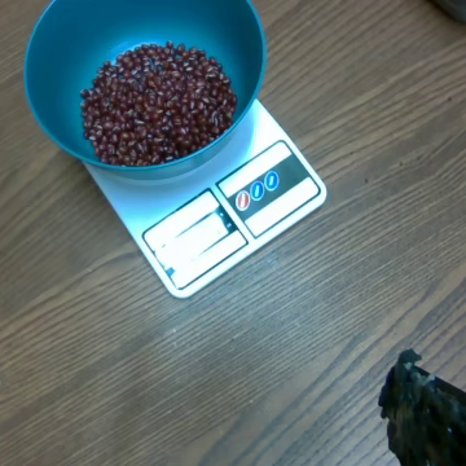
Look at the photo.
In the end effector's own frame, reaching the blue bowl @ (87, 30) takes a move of 8.3 centimeters to the left, 7.1 centimeters up and 30.0 centimeters forward.
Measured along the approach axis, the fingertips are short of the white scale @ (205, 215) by 24.4 centimeters.
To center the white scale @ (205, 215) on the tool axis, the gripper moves 1.2 centimeters to the right and 6.5 centimeters down.
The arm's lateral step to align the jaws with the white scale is 1.2 centimeters to the right.
